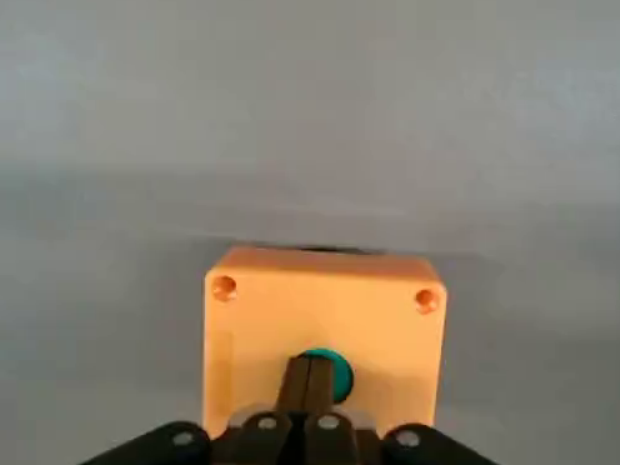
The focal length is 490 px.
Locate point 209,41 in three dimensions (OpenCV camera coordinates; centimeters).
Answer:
(-4.6, -8.7, 22.3)

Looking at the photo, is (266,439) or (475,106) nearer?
(266,439)

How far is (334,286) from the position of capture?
0.547ft

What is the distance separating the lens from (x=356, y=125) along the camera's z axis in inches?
8.84

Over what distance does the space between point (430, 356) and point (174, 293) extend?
0.430ft

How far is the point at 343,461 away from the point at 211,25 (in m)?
0.196

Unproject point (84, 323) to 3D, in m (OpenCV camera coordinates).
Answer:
(-0.111, 0.045, 0.246)

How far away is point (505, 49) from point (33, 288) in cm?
25.3

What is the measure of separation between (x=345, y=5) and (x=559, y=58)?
0.332 ft

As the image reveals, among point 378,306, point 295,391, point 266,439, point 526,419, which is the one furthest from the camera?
point 526,419

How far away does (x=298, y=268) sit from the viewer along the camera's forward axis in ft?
0.572

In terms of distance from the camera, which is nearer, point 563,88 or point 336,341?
point 336,341

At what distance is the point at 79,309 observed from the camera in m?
0.245

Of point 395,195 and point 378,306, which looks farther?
point 395,195

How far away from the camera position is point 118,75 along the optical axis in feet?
0.745

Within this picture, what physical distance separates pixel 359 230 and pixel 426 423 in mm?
93

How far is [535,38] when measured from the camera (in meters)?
0.214

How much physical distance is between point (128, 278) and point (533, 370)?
0.676ft

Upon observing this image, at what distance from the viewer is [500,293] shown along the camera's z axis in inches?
9.16

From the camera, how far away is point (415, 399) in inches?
6.70

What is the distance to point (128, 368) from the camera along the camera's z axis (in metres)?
0.248

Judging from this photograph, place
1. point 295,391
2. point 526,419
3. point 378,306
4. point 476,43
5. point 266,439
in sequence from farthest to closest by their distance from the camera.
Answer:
point 526,419
point 476,43
point 378,306
point 295,391
point 266,439

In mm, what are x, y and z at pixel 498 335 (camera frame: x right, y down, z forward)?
(93, 51, 236)
